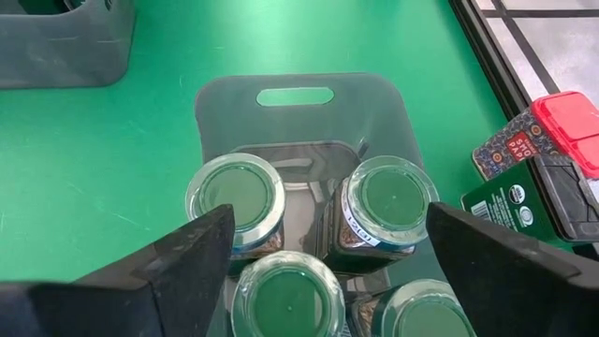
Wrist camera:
What planar nudge makes the fingers point straight at the green lid @ x=238, y=181?
[A] left 4 cm and up 0 cm [B] right 4 cm and up 0 cm
Answer: [A] left 4 cm and up 0 cm
How far forward until the jaws are level with the green lid @ x=238, y=181? [centimeters] Roughly is fine.
Answer: 3 cm.
In order to align with the red spice box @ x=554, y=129, should the arm translate left or right?
[A] left [B] right
Answer: [B] right
How far forward until the jaws are level with the red spice box?
[A] 6 cm [B] 11 cm [C] 3 cm [D] 21 cm
Answer: [B] 11 cm
